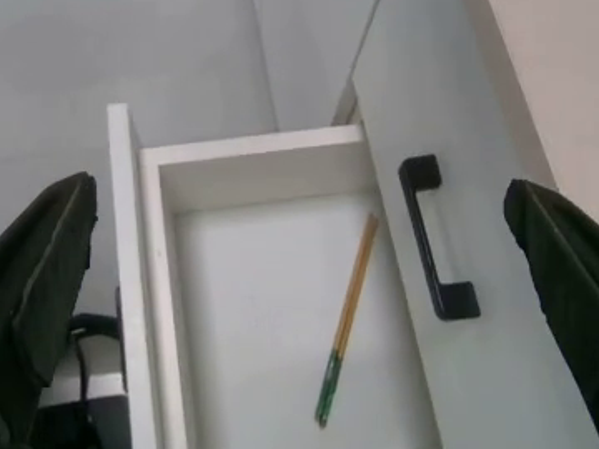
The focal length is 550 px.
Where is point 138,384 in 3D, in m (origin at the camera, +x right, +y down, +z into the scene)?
(-0.120, 0.119, 0.398)

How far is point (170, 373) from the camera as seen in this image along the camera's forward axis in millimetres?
440

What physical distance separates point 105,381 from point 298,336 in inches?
11.49

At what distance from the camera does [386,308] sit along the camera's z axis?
23.97 inches

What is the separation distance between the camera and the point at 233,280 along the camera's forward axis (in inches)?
23.50

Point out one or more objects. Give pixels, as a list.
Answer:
- drawer (128, 325)

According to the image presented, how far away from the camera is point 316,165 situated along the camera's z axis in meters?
0.541

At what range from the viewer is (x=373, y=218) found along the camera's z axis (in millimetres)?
634

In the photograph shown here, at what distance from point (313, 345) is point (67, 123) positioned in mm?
737

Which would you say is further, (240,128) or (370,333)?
(240,128)

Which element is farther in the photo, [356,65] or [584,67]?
[356,65]

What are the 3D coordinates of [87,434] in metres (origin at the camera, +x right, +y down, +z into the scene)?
(-0.275, 0.273, 0.690)

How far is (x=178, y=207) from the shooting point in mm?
584

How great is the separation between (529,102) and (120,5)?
1.104 meters

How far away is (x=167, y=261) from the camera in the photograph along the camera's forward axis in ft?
1.544

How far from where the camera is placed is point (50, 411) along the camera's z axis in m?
0.691

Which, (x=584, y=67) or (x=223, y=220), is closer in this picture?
(x=584, y=67)

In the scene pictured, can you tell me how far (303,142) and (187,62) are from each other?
2.219ft
